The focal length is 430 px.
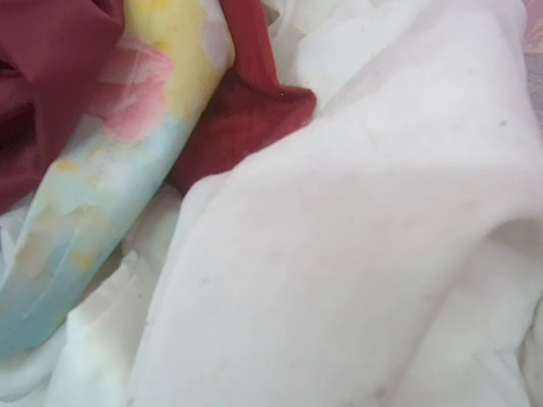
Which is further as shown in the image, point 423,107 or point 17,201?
point 17,201

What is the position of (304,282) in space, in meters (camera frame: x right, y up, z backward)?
(0.006, -0.013, -0.074)

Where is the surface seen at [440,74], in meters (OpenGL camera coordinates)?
(0.037, 0.026, -0.096)

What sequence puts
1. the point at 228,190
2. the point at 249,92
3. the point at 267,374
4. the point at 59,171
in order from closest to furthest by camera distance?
1. the point at 267,374
2. the point at 228,190
3. the point at 59,171
4. the point at 249,92

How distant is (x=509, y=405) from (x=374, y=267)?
0.060 meters

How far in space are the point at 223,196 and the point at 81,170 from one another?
46mm

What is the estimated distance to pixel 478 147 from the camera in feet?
0.257

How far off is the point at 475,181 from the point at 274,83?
0.098 metres

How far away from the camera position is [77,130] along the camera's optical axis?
0.402ft

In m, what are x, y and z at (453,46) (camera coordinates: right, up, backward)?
(0.043, 0.034, -0.102)

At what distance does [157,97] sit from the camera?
0.136 meters

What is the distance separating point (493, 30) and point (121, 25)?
0.322 feet

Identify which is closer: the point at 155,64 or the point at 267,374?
the point at 267,374

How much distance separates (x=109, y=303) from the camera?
108 millimetres

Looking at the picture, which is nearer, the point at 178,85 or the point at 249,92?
the point at 178,85

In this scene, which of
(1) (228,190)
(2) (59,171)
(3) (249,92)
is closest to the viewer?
(1) (228,190)

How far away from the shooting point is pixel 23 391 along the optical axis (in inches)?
4.78

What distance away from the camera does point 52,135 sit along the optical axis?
112 mm

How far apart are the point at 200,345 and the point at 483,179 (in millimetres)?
57

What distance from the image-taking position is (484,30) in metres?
0.107

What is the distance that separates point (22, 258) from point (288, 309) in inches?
2.67

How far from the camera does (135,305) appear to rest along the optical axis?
111 millimetres

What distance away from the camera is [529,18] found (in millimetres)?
395
